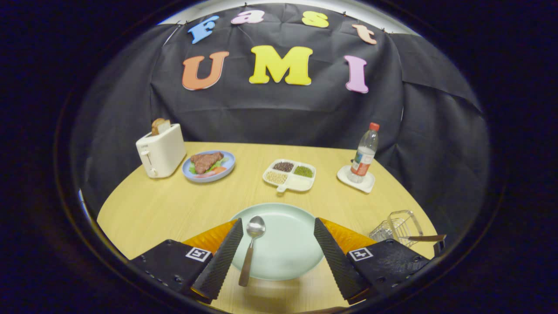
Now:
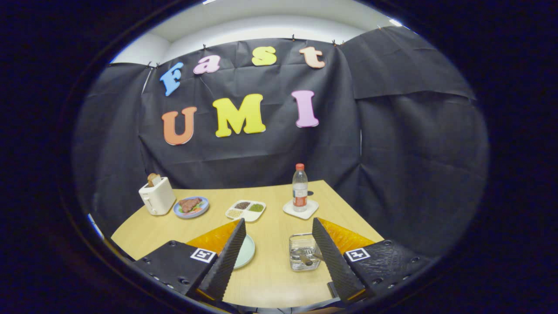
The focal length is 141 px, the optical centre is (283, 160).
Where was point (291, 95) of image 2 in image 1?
[344, 57]
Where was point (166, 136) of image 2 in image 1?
[185, 81]
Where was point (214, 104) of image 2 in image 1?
[253, 49]
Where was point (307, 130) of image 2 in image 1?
[354, 95]
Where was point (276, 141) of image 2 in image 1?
[321, 98]
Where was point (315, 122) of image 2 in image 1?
[365, 89]
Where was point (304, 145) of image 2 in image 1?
[348, 110]
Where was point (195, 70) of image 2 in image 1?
[233, 21]
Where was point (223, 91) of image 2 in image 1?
[266, 40]
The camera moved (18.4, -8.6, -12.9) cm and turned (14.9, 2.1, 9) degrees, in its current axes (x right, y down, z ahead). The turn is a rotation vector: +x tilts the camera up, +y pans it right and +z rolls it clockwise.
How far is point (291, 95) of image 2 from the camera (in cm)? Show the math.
Same point in image 1: (344, 57)
Lens distortion: too large to triangulate
Estimated depth ≈ 88.7 cm
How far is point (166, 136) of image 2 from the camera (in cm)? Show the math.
Same point in image 1: (185, 81)
Lens distortion: too large to triangulate
Estimated depth ≈ 76.0 cm
